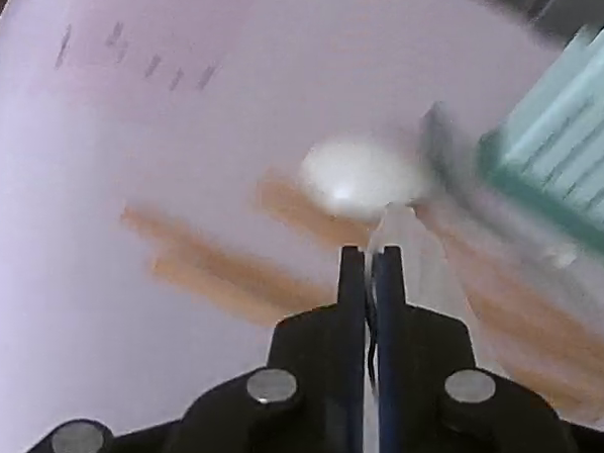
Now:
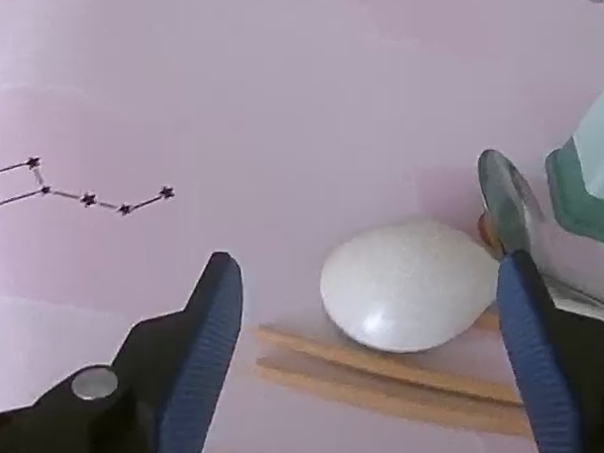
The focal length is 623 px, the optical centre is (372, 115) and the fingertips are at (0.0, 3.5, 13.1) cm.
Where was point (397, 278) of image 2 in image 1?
[360, 171]
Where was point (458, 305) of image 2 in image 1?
[399, 196]
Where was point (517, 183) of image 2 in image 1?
[455, 132]
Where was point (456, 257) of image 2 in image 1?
[403, 167]
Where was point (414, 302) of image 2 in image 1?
[370, 188]
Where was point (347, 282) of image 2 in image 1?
[326, 166]
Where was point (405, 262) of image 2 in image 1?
[368, 162]
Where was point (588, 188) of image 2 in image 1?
[504, 158]
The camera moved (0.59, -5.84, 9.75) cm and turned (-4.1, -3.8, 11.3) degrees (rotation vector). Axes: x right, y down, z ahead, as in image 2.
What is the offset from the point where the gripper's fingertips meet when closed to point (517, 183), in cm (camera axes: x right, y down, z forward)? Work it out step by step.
Same point in image 1: (455, 132)
Lens distortion: small
With the camera's turn undone = (455, 132) rotated by (4.1, 3.8, -11.3) degrees = (495, 67)
Parallax in y = 67 - 183 = -116 px
Pixels from centre = 67 - 115 = -48 px
Depth = (focal length * move down - pixels from centre * move ahead) / parallax = (623 * (-5.84) - (-48) * 9.75) / (-116) = (-3638.32 - (-468)) / (-116) = -3170.32 / (-116) = 27.3 cm
Right of the camera = (x - centre x) * depth / focal length = (517 - 372) * 27.3 / 623 = 6.4 cm
Down from the camera = (y - centre y) * depth / focal length = (183 - 115) * 27.3 / 623 = 3.0 cm
Offset = (right, down, depth) - fingertips = (6.4, 3.0, 27.3) - (0.0, 3.5, 13.1) = (6.4, -0.5, 14.2) cm
Between the fingers? no
